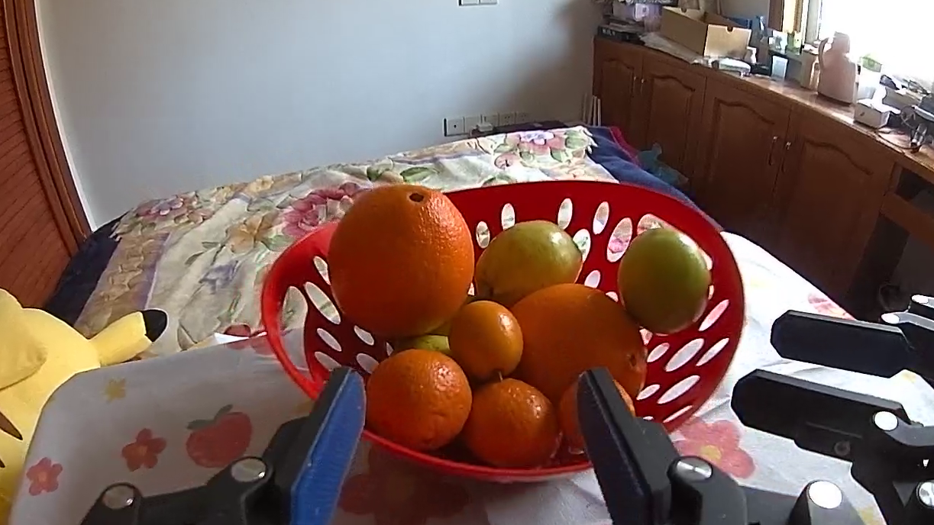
Input: 100 millimetres of clearance, enough for the big orange at 401,256?
Output: Yes.
Input: As seen in the photo, which lies farther from the camera: the small orange at 512,427 or the green fruit at 664,272? Answer in a sentence.
Output: Of the two, the small orange at 512,427 and the green fruit at 664,272, the farther is the green fruit.
Input: How far is the red basket from me, looking through this camera? Answer in a sentence.
Output: The camera is separated from the red basket by 216 millimetres.
